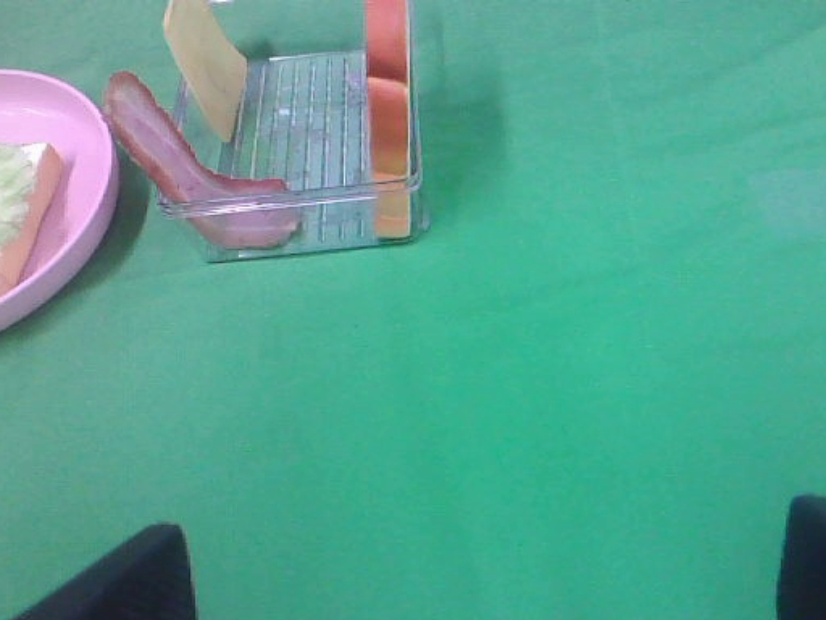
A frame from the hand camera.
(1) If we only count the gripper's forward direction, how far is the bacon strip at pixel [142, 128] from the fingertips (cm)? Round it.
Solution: It's 30 cm.
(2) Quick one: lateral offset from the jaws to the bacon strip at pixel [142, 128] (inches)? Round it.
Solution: It's 6 in to the left.
